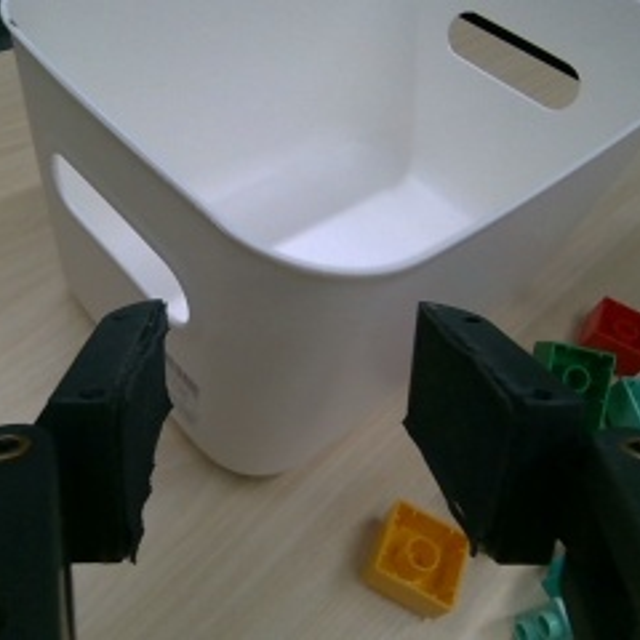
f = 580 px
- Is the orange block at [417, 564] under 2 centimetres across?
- No.
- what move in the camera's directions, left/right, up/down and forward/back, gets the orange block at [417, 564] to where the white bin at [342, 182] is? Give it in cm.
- Left 0.4 centimetres / up 19.1 centimetres / forward 15.5 centimetres.
